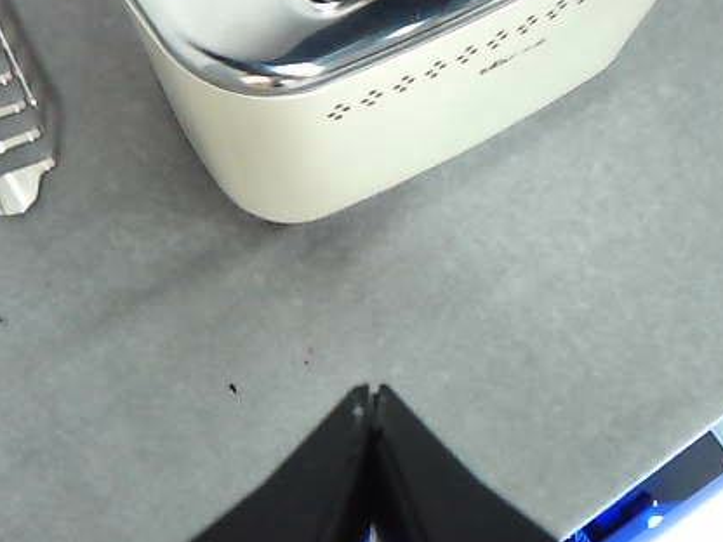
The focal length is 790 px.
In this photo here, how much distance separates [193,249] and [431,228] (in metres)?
0.128

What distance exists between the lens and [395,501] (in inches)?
3.81

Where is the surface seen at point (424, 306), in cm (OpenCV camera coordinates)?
(3.4, 1.9, 41.7)

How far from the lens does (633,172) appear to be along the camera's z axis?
43.8cm

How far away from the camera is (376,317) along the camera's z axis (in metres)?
0.416

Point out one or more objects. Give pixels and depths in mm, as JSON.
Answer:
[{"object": "toaster", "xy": [464, 92], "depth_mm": 331}]

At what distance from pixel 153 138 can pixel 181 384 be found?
0.137m

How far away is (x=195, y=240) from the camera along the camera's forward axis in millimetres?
422

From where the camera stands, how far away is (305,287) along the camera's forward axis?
419mm

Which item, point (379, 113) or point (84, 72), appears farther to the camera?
point (84, 72)

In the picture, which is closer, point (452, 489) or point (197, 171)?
point (452, 489)

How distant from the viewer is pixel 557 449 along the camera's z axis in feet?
1.323

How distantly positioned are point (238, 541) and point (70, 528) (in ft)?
1.129

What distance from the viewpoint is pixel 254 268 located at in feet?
1.377

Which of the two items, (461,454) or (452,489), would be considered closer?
(452,489)

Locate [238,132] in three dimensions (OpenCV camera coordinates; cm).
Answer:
(-4.5, -5.1, 29.2)

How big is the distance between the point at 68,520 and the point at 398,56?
27.7cm

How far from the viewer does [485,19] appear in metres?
0.270
